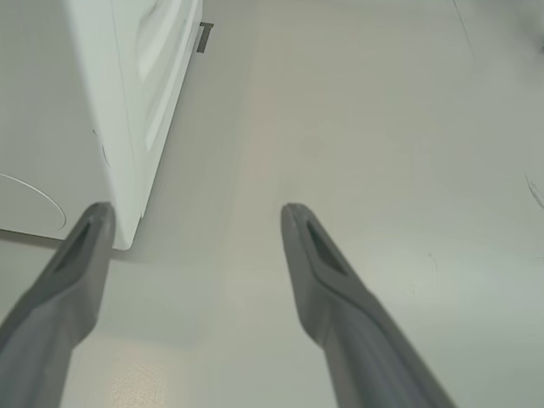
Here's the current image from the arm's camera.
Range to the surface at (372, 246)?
19.7 inches
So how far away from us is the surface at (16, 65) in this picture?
8.8 inches
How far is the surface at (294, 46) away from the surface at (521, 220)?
16.4 inches
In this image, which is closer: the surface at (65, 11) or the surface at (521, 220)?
the surface at (65, 11)
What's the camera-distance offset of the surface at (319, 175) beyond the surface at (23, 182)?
9.3 inches
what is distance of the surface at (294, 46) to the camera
28.7 inches
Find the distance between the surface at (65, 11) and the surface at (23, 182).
6.9 inches
